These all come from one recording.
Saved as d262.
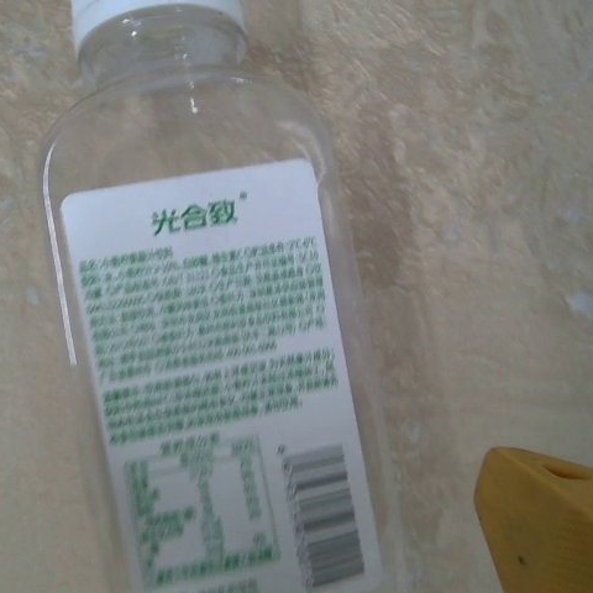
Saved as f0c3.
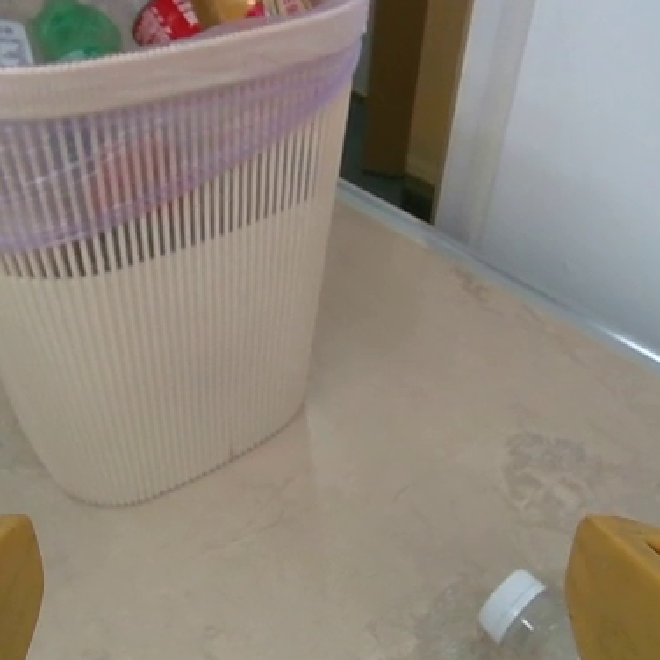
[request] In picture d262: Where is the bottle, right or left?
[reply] left
